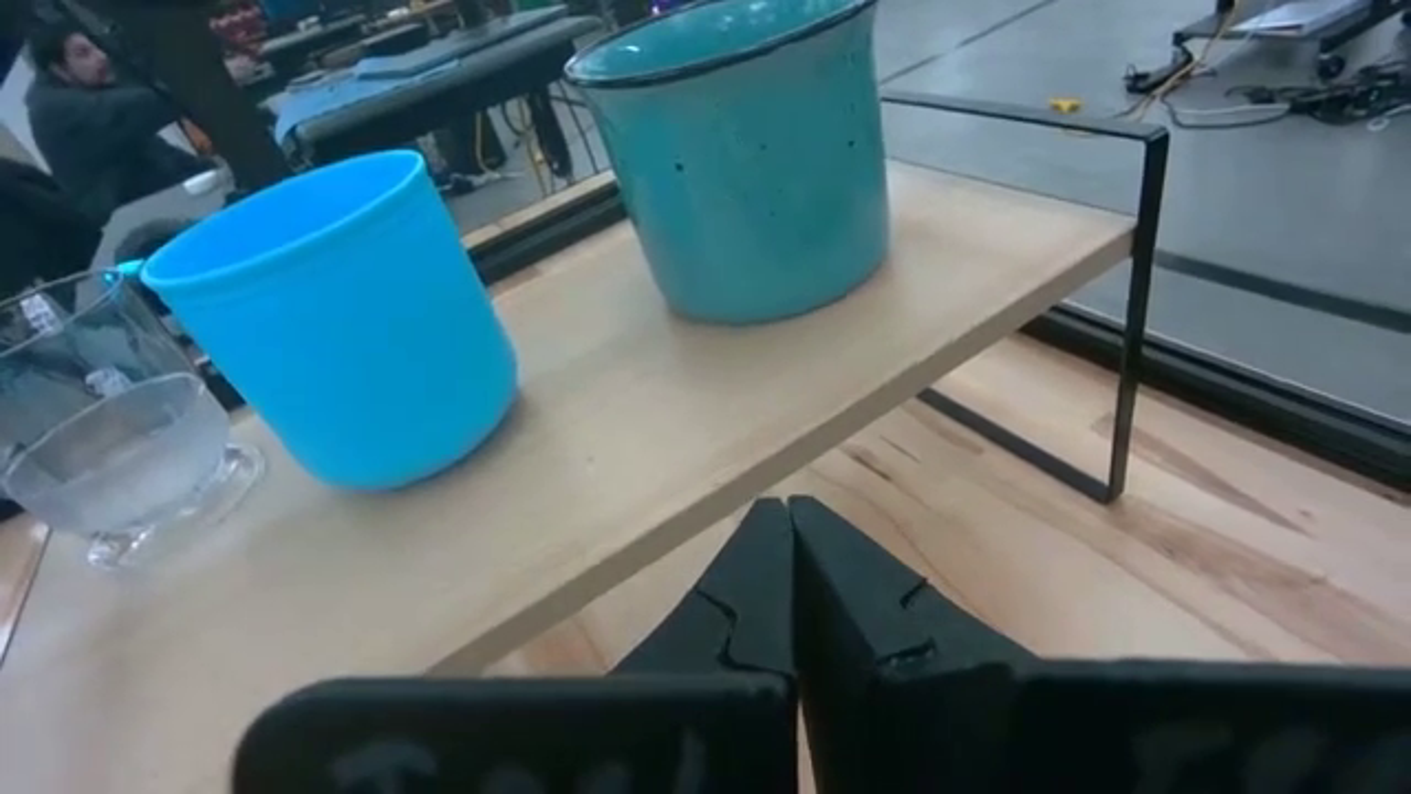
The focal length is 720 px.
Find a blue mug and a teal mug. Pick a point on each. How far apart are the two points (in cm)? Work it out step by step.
Blue mug: pixel (334, 314), depth ≈ 20.2 cm
Teal mug: pixel (741, 151), depth ≈ 22.4 cm
Difference across the image ≈ 12.8 cm
Depth difference = 22.4 - 20.2 = 2.2 cm
Total distance = √(difference across the image² + depth difference²) = √(12.8² + 2.2²) = 13.0 cm
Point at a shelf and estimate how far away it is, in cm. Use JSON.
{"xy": [728, 409], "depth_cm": 23.5}
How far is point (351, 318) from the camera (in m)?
0.205
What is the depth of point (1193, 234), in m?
1.913
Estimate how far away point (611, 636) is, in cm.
35.4
